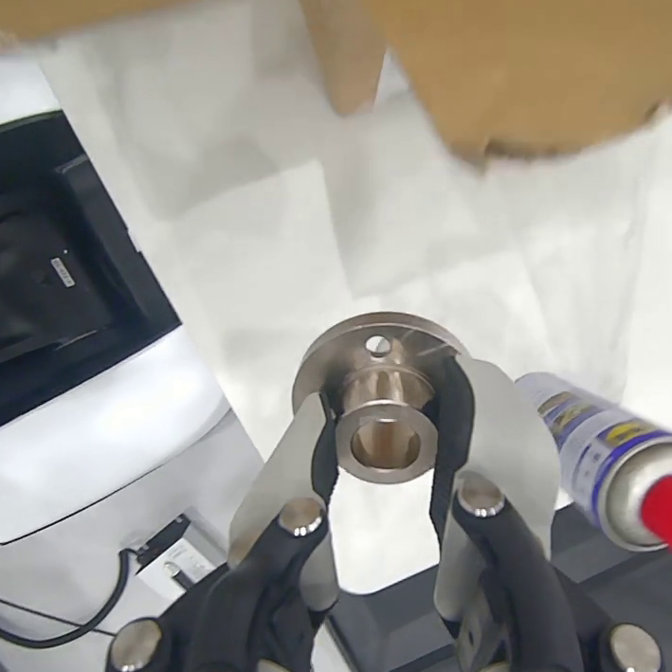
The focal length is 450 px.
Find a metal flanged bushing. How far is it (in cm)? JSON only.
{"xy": [375, 367], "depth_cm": 12.5}
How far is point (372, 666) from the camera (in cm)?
104.7
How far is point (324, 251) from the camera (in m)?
0.33
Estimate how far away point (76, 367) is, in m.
0.60
